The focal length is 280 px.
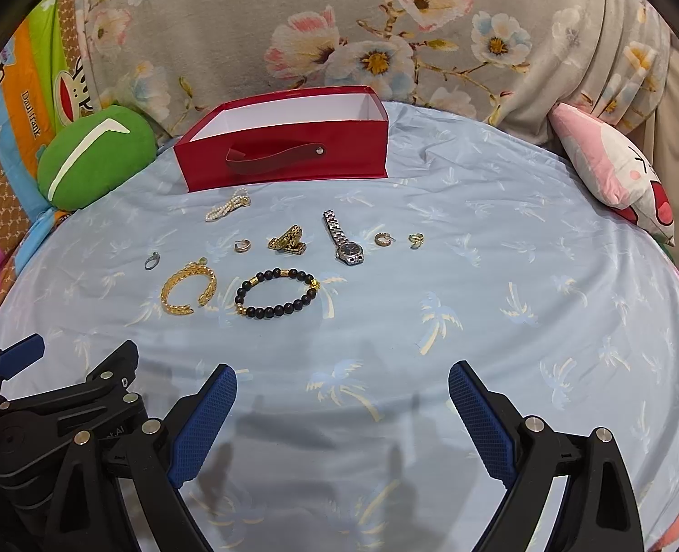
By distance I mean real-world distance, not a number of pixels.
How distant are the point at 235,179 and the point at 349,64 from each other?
41.9 cm

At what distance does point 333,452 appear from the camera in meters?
0.144

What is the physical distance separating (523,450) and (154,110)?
897 millimetres

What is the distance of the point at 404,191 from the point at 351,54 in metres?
0.431

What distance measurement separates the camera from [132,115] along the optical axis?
522mm

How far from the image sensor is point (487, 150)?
1.704 ft

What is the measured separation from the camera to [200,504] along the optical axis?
0.113 m

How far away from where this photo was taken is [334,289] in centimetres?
24.3

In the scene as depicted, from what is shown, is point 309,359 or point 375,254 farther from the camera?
point 375,254

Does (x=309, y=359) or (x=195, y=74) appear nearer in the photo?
(x=309, y=359)

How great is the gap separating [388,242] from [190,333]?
0.209 metres

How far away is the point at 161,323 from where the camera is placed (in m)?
0.217

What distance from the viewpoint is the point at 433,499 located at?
0.385ft

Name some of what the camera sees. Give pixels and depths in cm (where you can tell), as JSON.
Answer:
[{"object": "pink plush pillow", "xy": [614, 168]}, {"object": "black bead bracelet", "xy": [276, 293]}, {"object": "open red box", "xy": [287, 145], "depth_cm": 36.4}, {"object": "gold cuff bangle", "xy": [188, 288]}, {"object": "pearl bracelet", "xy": [228, 205]}, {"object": "silver watch", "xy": [344, 238], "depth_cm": 28.8}]

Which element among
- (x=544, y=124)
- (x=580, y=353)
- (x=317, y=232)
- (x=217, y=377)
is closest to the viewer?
(x=217, y=377)

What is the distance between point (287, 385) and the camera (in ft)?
0.584

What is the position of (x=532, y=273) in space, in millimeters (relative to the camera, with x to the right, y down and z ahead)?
(207, -5, 252)

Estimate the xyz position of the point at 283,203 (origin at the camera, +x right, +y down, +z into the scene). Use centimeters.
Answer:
(-7.3, -9.5, 35.5)
